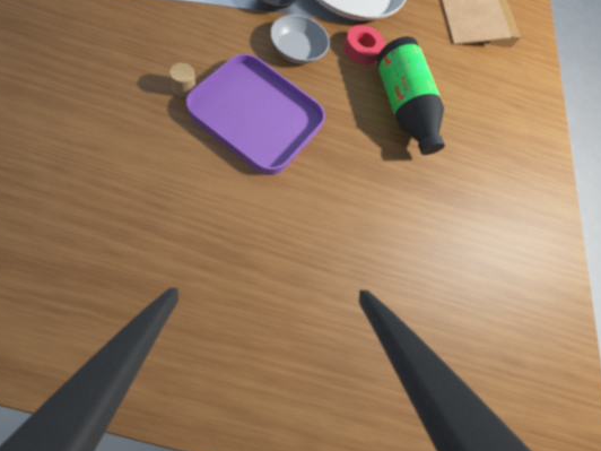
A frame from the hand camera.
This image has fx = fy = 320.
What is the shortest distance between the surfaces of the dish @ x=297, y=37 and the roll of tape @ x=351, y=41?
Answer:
1.3in
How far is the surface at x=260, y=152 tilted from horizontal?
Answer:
0°
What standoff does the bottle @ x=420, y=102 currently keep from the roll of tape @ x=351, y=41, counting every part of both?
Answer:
0.3in
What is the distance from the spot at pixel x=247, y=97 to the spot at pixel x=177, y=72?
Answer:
3.7in
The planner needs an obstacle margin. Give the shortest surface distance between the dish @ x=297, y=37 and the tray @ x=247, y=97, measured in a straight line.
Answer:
1.2in
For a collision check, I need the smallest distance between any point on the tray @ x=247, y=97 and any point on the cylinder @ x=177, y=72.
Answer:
0.2in
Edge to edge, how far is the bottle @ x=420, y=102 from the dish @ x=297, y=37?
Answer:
2.9in
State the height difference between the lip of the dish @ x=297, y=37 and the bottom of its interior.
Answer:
0.7in
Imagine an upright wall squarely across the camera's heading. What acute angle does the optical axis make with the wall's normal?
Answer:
67°
